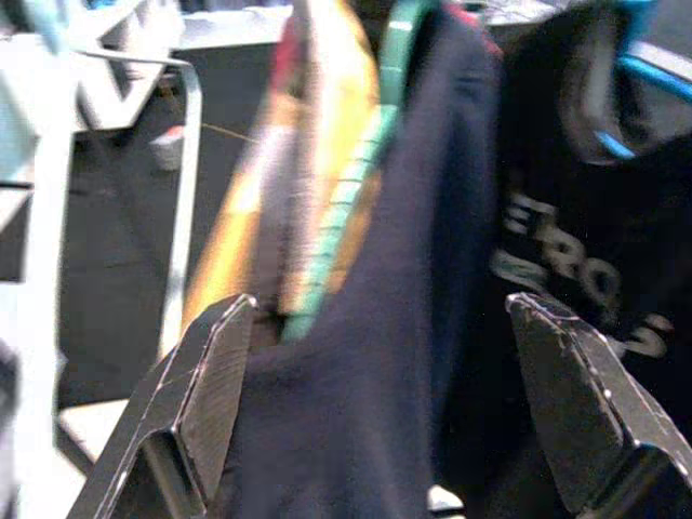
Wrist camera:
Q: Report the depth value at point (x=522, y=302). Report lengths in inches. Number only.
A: 4.1
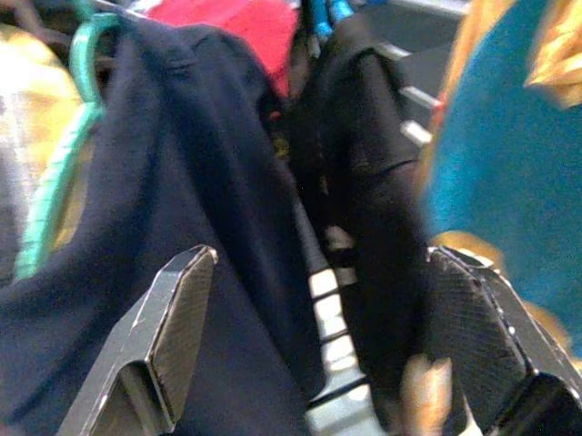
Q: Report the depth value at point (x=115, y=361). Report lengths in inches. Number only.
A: 2.7
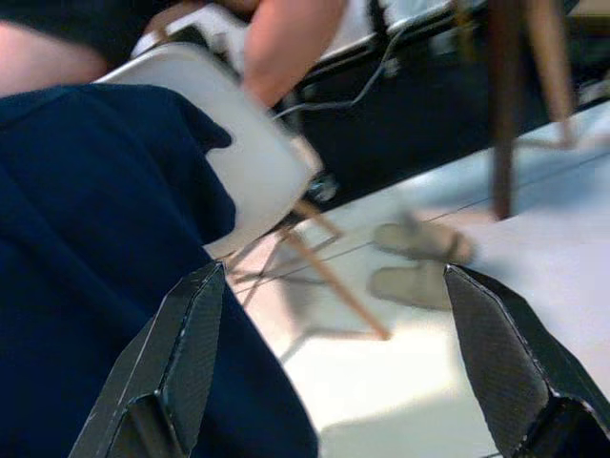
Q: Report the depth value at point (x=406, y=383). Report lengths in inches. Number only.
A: 31.3
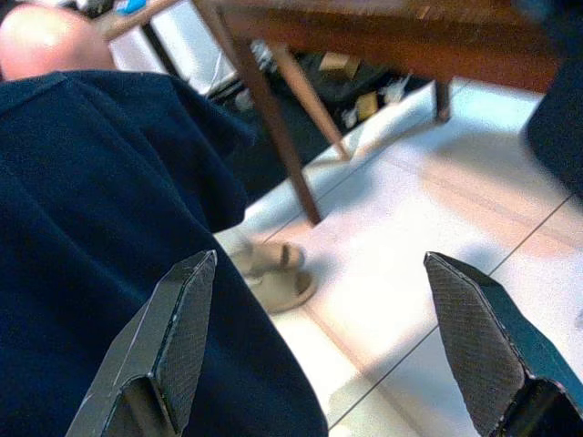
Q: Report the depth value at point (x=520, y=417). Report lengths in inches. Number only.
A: 2.8
